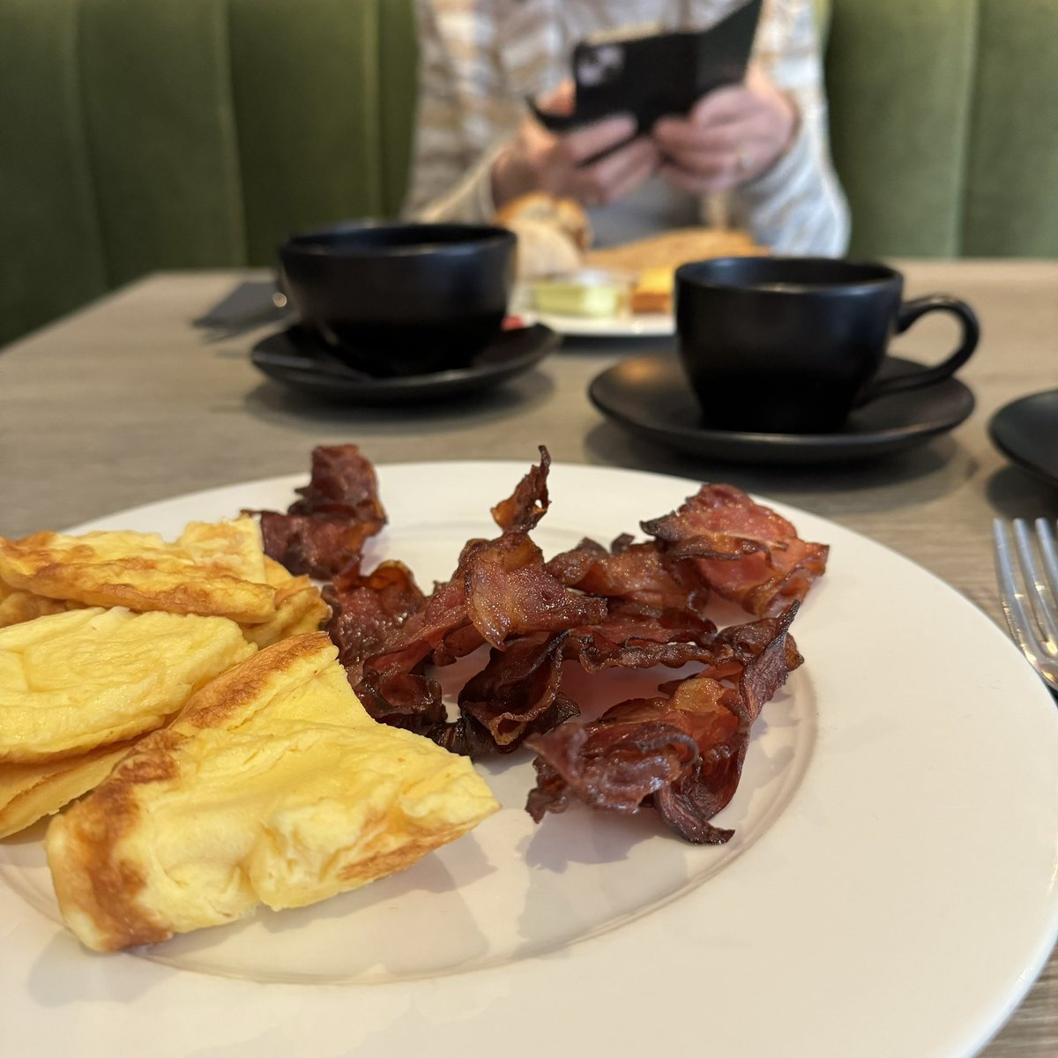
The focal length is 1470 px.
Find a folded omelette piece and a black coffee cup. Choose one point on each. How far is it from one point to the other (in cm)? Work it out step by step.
Folded omelette piece: at (256, 805), depth: about 34.5 cm
Black coffee cup: at (799, 339), depth: about 53.5 cm
Offset in the image plane: about 21.1 cm
Depth offset = 53.5 - 34.5 = 19.0 cm
Total distance = sqrt(offset in the image plane^2 + depth offset^2) = sqrt(21.1^2 + 19.0^2) = 28.4 cm
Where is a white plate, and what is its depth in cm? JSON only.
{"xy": [596, 323], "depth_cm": 75.5}
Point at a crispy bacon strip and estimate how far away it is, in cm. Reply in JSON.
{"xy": [474, 615], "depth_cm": 39.8}
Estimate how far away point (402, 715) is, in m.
0.395
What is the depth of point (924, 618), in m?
0.419
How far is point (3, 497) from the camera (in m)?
0.551
